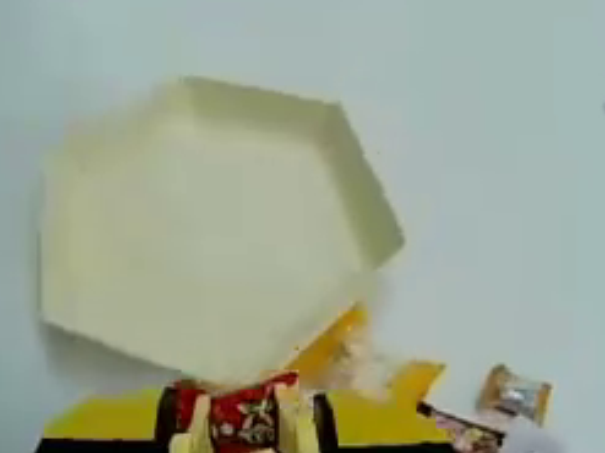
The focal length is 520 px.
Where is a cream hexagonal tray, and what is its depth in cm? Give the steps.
Location: (219, 216)
Endpoints: (44, 197), (381, 264)
Span in the image = √((381 − 44)² + (264 − 197)²) = 344 px
Actual span ≈ 20.6 cm
Distance = focal length × actual span ÷ span in the image = 520 × 20.6 ÷ 344 = 31.1 cm
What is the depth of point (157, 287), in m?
0.29
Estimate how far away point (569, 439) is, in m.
0.21
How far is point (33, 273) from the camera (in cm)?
30.2
